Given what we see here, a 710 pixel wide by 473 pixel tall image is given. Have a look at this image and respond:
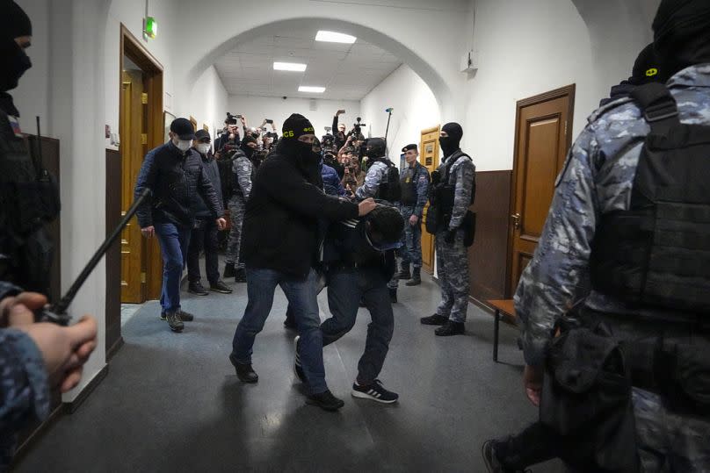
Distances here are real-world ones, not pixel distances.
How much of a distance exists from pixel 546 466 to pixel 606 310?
141 centimetres

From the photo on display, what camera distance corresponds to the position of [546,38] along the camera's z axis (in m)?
4.30

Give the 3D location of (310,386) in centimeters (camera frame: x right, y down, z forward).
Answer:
(-24, 81, 275)

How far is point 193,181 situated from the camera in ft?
14.7

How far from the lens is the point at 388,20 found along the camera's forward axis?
568 cm

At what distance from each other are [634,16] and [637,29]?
8 cm

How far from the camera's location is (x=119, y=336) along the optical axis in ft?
11.8

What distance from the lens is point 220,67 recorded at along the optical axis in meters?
9.73

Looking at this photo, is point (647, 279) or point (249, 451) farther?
point (249, 451)

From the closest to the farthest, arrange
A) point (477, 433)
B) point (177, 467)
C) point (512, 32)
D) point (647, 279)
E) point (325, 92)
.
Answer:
point (647, 279) → point (177, 467) → point (477, 433) → point (512, 32) → point (325, 92)

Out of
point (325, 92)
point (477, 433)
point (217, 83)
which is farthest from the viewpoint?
point (325, 92)

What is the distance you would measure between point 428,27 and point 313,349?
173 inches

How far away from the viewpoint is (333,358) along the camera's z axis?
3.54 metres

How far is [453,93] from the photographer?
5.84 meters

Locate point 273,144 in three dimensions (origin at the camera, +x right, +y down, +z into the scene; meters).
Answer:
(-1.34, -1.52, 8.44)

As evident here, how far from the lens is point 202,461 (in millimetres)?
2182

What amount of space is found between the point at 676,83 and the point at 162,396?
2.75 m

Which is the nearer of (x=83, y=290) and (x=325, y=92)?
(x=83, y=290)

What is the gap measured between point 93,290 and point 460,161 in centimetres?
277

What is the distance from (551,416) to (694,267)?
433mm

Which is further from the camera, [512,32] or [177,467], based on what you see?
[512,32]

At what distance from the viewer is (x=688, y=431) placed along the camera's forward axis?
104 centimetres

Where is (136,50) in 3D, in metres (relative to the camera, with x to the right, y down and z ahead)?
(-1.71, -1.46, 4.02)
